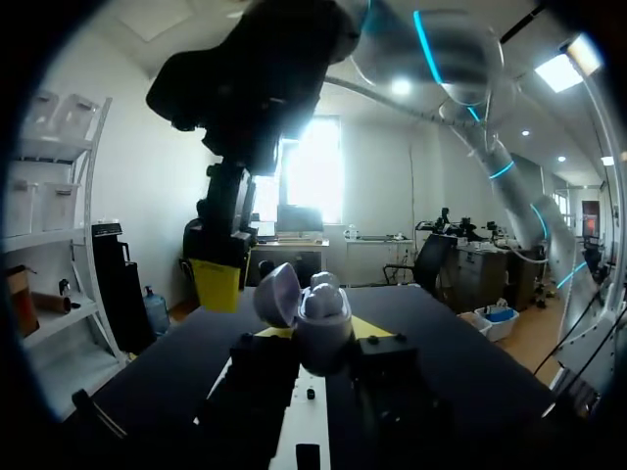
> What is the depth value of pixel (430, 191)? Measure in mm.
About 2759 millimeters from the camera.
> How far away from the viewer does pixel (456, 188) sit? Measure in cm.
Maybe 269.3 centimeters.
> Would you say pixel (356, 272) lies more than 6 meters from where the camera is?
no
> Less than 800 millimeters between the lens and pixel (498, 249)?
no
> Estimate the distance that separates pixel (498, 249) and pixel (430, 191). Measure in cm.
Best guess: 170.3 centimeters.
